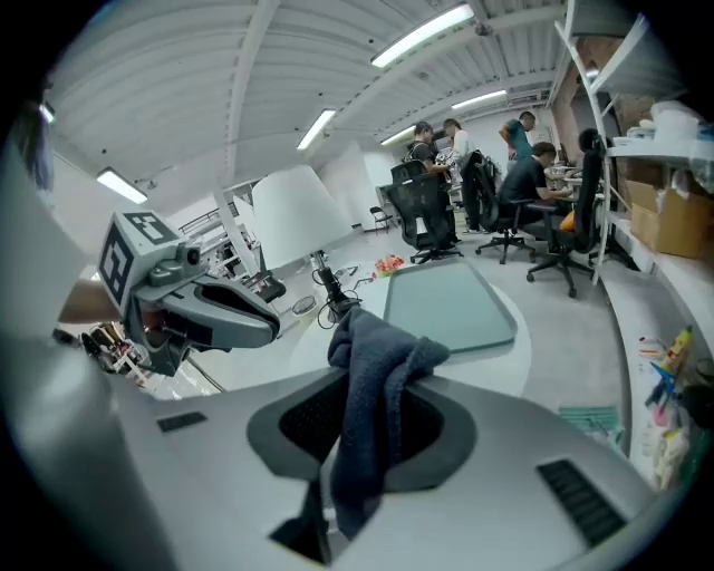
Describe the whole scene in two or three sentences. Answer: A gripper holds a dark blue cloth over a round white table with a grey tray and a table lamp on it. Another gripper with black-and-white square markers is on the left. Several people are gathered near office chairs in the background, with shelves along the right side.
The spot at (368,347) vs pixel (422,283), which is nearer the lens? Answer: spot at (368,347)
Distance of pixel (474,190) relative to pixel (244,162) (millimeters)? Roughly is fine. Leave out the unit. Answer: 3987
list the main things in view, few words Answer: cloth, grippers, lamp, tray, table, office chairs, people, shelves, cardboard box
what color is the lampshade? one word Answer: White
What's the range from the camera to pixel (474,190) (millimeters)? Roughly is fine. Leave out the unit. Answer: 1393
